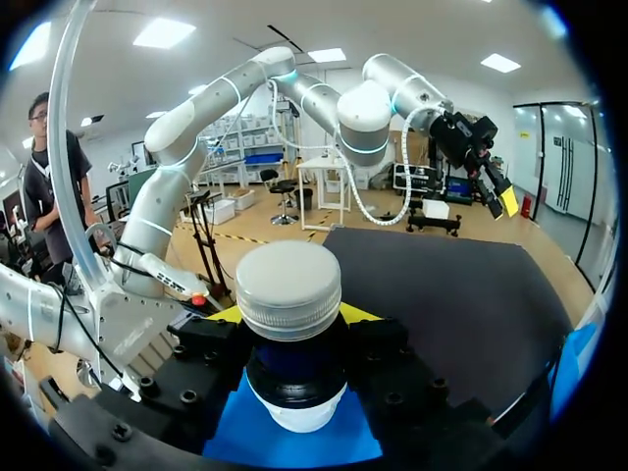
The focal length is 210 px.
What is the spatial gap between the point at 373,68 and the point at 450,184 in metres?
3.728

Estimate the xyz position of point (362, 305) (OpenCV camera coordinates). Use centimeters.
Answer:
(10.1, 12.8, 32.3)

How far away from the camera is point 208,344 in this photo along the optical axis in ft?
0.222

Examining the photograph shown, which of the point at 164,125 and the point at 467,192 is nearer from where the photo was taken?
the point at 164,125

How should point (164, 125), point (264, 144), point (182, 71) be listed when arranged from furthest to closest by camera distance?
point (264, 144), point (182, 71), point (164, 125)

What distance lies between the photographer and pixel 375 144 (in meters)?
0.349

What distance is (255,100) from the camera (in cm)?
383.3

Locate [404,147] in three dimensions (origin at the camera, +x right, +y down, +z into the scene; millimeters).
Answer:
(173, -139, 302)

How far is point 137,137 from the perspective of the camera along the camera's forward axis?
4225 millimetres

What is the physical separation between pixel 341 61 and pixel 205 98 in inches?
152.27

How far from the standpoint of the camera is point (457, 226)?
6.282 ft

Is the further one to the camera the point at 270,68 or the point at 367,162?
the point at 270,68

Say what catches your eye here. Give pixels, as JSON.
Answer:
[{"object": "bottle", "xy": [293, 411]}, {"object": "grey cap", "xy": [288, 289]}]

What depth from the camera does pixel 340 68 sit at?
124.61 inches

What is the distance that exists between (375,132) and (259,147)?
4.275 meters

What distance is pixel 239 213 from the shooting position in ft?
9.581

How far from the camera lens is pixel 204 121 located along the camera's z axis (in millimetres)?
403

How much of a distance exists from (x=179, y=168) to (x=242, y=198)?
104.94 inches
